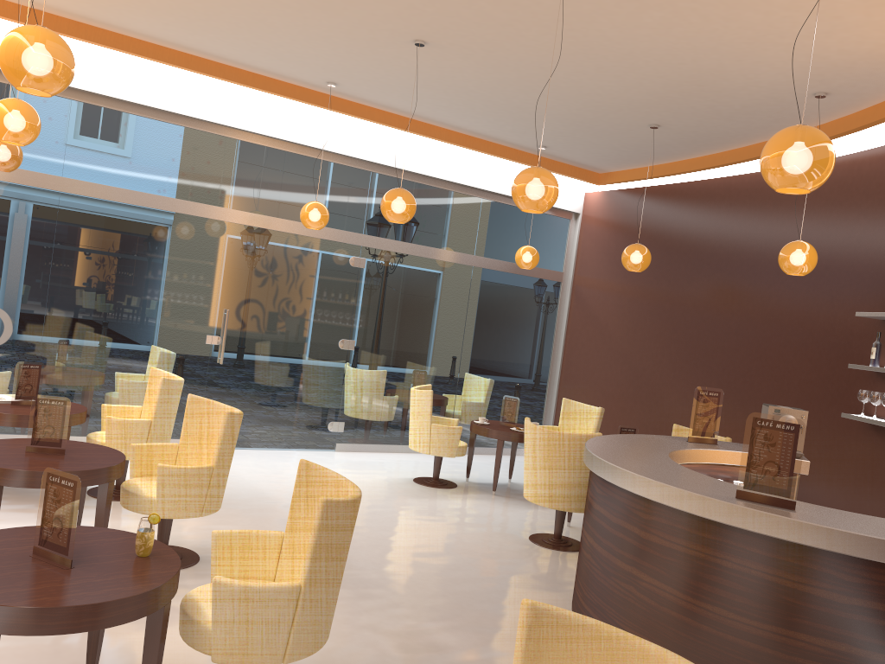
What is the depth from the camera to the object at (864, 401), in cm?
647.5
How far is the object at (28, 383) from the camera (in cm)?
589.6
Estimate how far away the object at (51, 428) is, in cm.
445.6
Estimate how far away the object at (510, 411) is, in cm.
844.5
